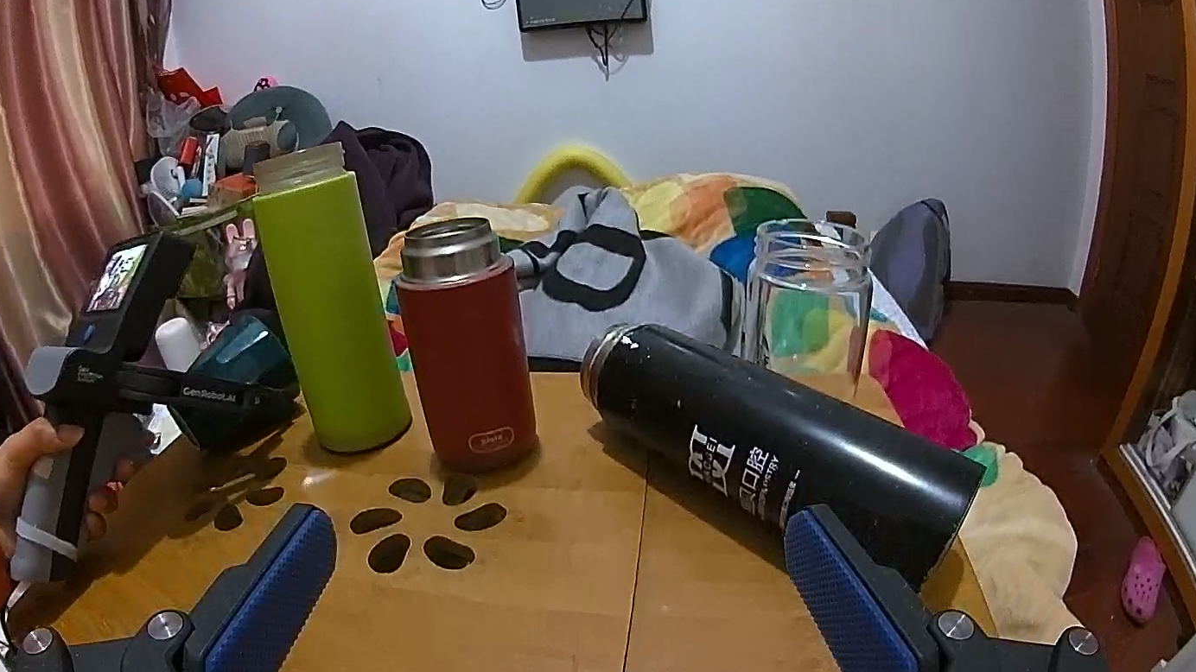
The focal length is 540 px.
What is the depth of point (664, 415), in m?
0.241
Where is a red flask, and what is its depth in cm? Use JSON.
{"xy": [455, 285], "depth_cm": 23.5}
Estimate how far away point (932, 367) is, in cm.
45.4
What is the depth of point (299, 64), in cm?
162.1
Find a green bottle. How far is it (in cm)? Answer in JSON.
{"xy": [307, 207], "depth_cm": 24.6}
